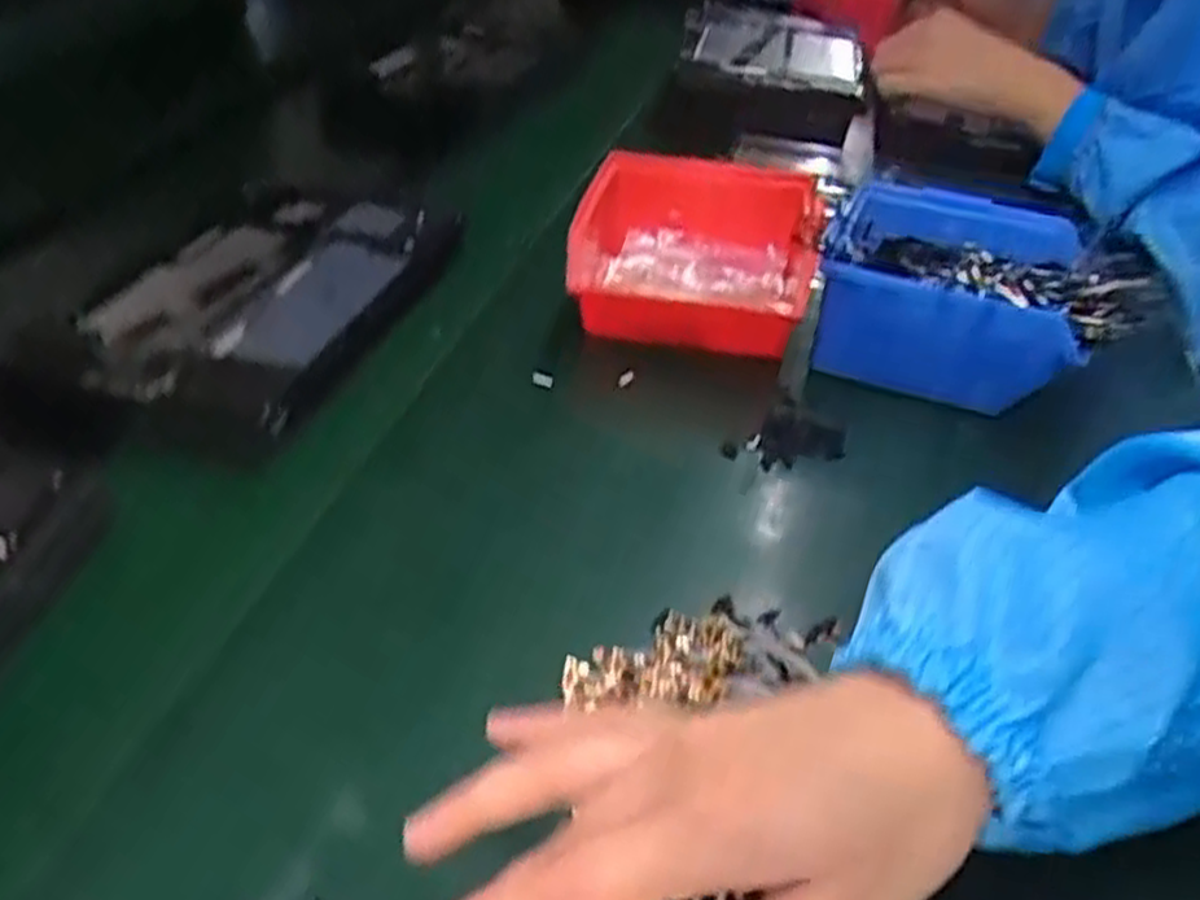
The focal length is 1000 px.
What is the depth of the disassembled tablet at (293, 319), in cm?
53.5
